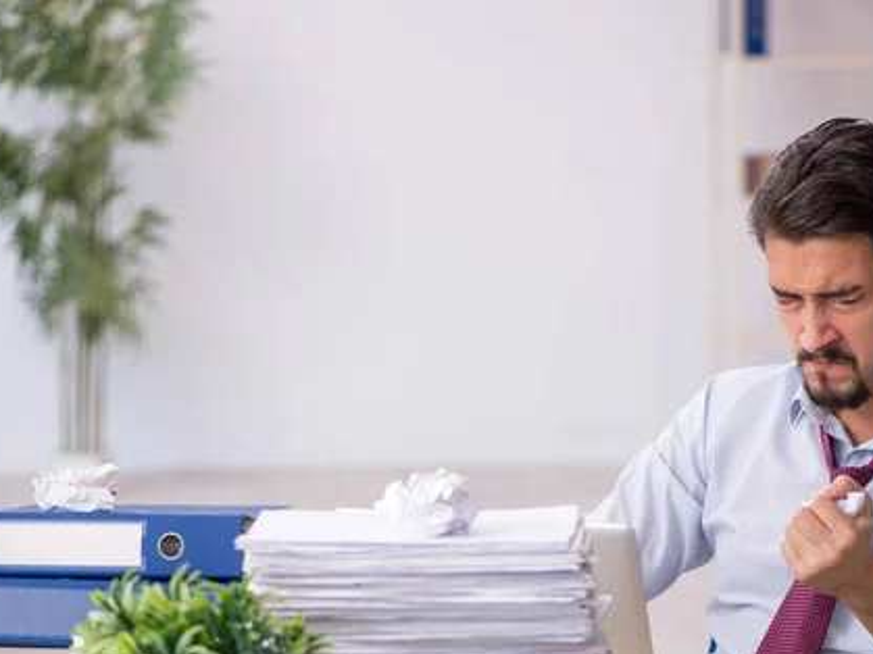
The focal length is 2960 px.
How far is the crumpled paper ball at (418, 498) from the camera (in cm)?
273.8
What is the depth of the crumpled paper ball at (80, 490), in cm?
333.9
